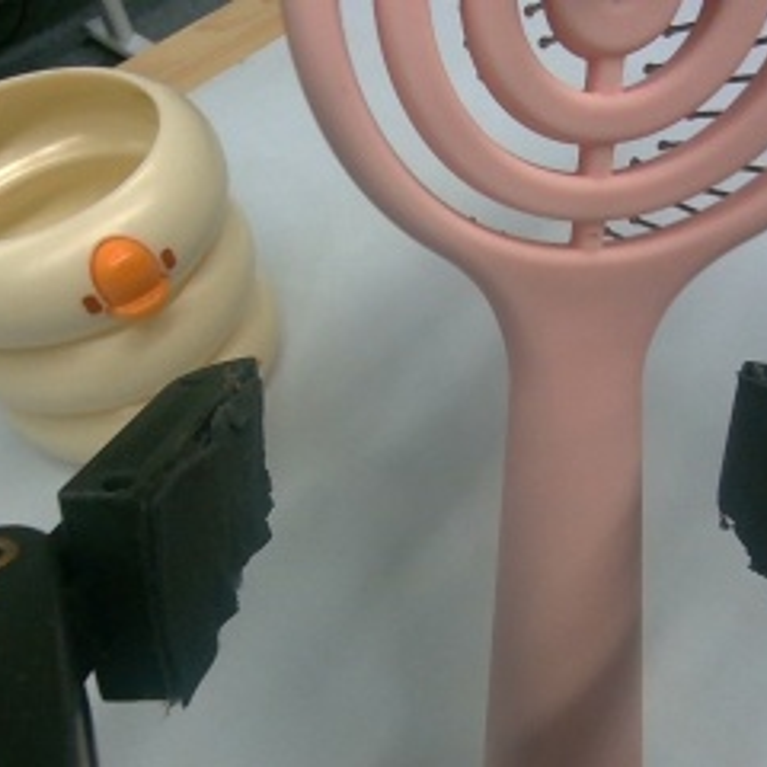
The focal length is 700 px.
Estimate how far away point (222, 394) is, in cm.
8.9
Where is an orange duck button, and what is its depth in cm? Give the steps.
Location: (132, 286)
Edges: (91, 272), (170, 284)
Size in the image = √((170 - 91)² + (284 - 272)²) = 80 px
Actual size ≈ 2.0 cm
Distance = focal length · actual size / size in the image = 700 · 2.0 / 80 = 17.5 cm
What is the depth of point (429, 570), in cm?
21.6
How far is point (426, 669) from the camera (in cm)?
19.9
